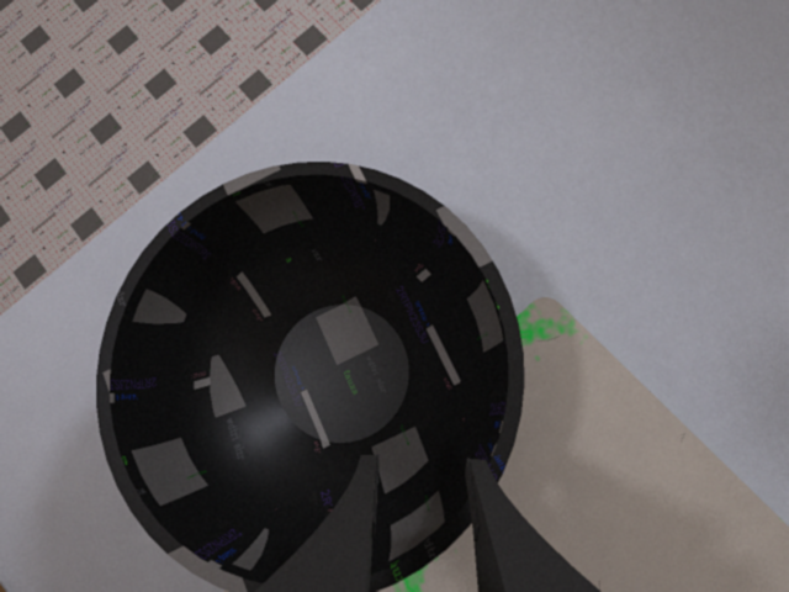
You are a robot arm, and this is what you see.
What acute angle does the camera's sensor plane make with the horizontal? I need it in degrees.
12
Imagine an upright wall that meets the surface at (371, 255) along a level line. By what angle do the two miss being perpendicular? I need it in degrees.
46
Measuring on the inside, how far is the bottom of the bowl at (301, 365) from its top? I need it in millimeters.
60
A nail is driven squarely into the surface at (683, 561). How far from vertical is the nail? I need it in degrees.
0
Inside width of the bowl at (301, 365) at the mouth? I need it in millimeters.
128
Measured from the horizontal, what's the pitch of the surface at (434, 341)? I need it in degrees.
41
